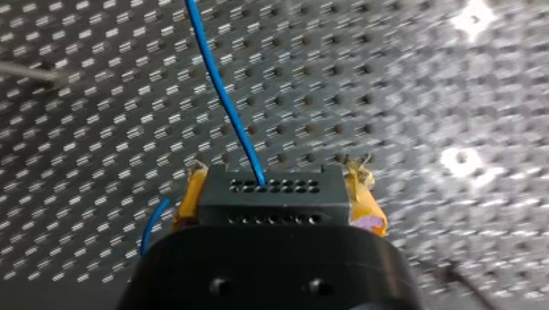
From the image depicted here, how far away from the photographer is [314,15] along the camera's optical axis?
284mm

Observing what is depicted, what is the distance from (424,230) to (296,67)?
148mm

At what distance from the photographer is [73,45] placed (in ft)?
1.01

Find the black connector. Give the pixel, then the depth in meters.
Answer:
(272, 189), 0.113 meters

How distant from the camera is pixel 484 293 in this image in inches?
11.03

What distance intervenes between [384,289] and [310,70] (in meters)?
0.23

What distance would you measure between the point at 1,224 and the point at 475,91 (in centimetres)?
37.8

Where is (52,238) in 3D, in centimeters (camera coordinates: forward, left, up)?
(32.1, 17.9, -6.7)

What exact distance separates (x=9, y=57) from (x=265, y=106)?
0.21m

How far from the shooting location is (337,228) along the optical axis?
0.09 m

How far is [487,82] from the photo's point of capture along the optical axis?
0.27 metres

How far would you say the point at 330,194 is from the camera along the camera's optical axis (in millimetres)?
110

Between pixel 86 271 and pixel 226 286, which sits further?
pixel 86 271

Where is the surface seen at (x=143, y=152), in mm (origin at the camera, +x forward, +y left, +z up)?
(306, 101, 2)

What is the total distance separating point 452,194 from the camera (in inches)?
11.03

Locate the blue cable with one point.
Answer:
(226, 96)

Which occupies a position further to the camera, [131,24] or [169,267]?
[131,24]

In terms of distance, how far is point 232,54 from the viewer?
0.957ft

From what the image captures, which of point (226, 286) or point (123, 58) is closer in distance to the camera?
point (226, 286)
